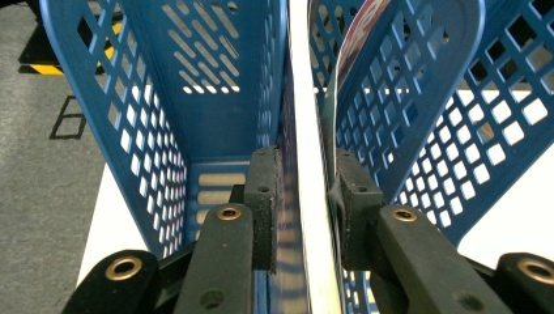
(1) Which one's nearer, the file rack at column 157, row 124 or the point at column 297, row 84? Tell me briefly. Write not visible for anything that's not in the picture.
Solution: Looks like the point at column 297, row 84.
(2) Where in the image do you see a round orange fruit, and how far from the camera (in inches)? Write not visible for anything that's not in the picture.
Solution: not visible
